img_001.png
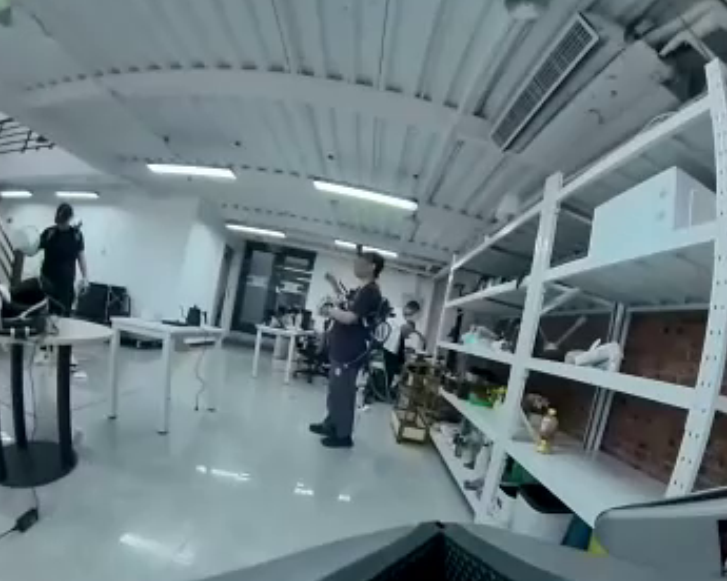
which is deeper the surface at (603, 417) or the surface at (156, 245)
surface at (156, 245)

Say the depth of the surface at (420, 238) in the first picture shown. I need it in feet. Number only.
18.5

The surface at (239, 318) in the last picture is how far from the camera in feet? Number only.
18.7

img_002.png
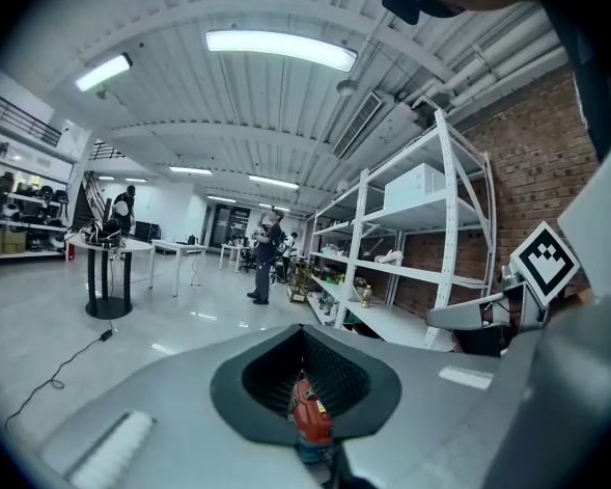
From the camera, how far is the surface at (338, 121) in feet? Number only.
6.4

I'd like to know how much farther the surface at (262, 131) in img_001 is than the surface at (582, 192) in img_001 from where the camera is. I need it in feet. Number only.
7.4

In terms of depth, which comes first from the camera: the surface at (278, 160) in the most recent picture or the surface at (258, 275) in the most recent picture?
surface at (258, 275) in the most recent picture

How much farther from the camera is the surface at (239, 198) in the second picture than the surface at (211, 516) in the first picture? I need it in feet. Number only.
11.5

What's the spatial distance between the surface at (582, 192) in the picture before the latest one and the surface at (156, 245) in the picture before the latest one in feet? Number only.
19.9

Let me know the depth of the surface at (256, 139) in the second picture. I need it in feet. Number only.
7.4

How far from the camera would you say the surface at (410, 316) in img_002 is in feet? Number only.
4.0

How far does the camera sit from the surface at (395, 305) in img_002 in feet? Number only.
5.0

